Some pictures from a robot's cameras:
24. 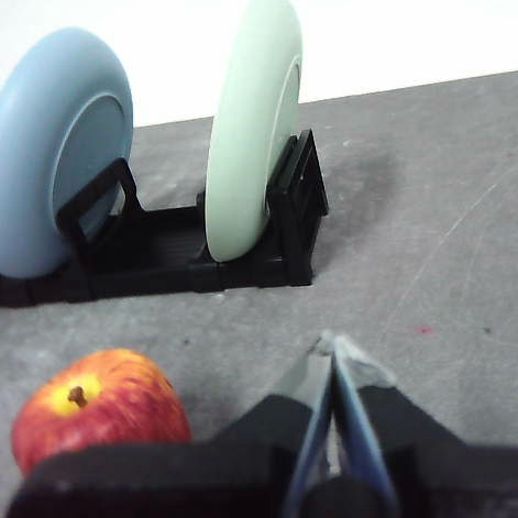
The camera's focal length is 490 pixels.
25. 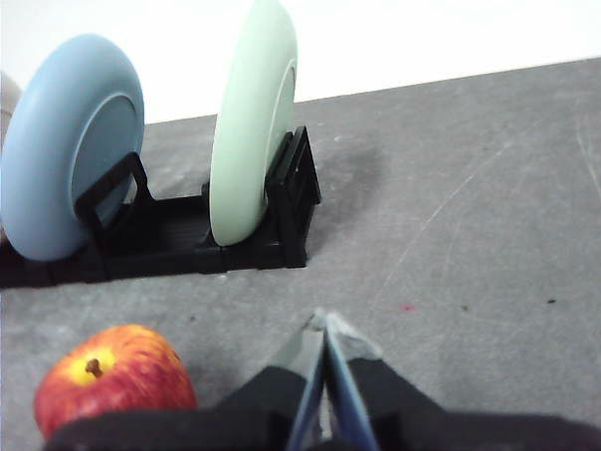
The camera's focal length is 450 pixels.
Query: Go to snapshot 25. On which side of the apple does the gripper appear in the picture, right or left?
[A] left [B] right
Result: B
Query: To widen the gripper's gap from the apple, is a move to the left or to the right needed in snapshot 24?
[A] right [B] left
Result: A
